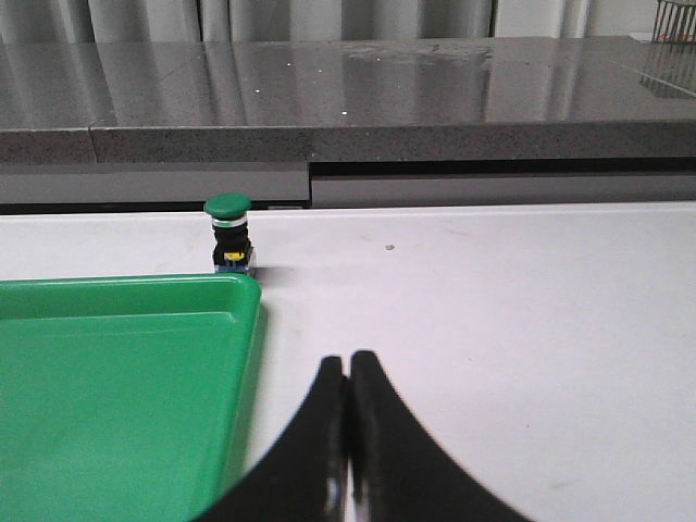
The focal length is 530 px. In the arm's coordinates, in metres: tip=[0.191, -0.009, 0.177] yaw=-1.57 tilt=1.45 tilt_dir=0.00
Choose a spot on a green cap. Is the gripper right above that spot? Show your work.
Green cap: pixel (228, 206)
Spot straight below the gripper: below the image
Offset right in the image ≈ -0.100 m
Offset up in the image ≈ 0.310 m
Image right, in the arm's axes = (cos(yaw), sin(yaw)) = (cos(-1.57), sin(-1.57)) = (0.001, -1.000)
Image up, in the arm's axes = (-sin(yaw), cos(yaw)) = (1.000, 0.001)
Move = offset right * image right + offset up * image up = -0.100 * (0.001, -1.000) + 0.310 * (1.000, 0.001) = (0.310, 0.100) m
New position = tip + move = (0.191, -0.009) + (0.310, 0.100) = (0.501, 0.091) m
Length of the move = sqrt(0.310^2 + 0.100^2) = 0.326 m
Lined up (within 0.02 m)? 0.326 >= 0.02, so no
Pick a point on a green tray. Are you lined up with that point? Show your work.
Green tray: pixel (122, 369)
Spot straight below the gripper: below the image
Offset right in the image ≈ -0.162 m
Offset up in the image ≈ 0.204 m
Image right, in the arm's axes = (cos(yaw), sin(yaw)) = (cos(-1.57), sin(-1.57)) = (0.001, -1.000)
Image up, in the arm's axes = (-sin(yaw), cos(yaw)) = (1.000, 0.001)
Move = offset right * image right + offset up * image up = -0.162 * (0.001, -1.000) + 0.204 * (1.000, 0.001) = (0.204, 0.162) m
New position = tip + move = (0.191, -0.009) + (0.204, 0.162) = (0.395, 0.153) m
Length of the move = sqrt(0.204^2 + 0.162^2) = 0.260 m
Lined up (within 0.02 m)? 0.260 >= 0.02, so no
